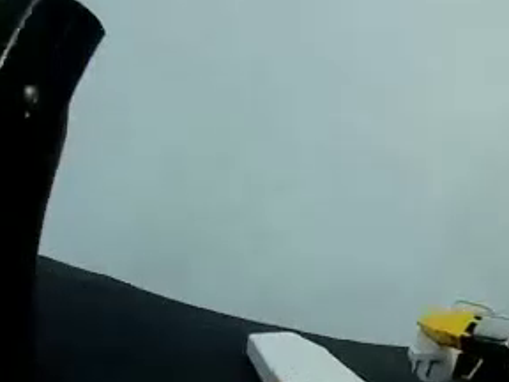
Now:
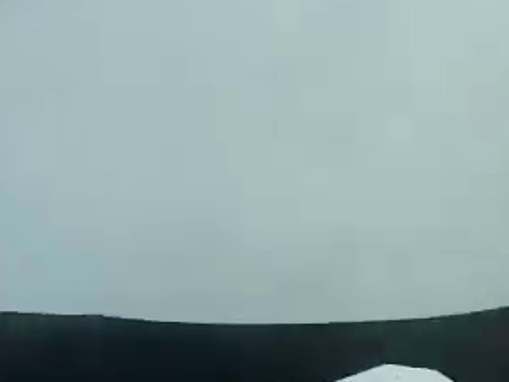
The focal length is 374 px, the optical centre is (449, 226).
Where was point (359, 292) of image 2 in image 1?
[291, 307]
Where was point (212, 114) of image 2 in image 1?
[216, 163]
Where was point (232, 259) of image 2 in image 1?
[210, 262]
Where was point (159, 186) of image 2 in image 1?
[173, 202]
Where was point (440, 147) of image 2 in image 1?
[366, 216]
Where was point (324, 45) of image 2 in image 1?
[296, 131]
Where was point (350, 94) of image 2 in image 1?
[308, 169]
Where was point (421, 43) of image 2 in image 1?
[364, 138]
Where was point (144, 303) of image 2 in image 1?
[144, 276]
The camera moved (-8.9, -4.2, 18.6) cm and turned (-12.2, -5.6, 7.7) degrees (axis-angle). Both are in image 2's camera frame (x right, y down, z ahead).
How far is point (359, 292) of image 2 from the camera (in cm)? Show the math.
Same point in image 1: (291, 307)
Lens distortion: too large to triangulate
Depth ≈ 45.3 cm
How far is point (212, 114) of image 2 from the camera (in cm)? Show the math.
Same point in image 1: (216, 163)
Lens distortion: too large to triangulate
Depth ≈ 31.6 cm
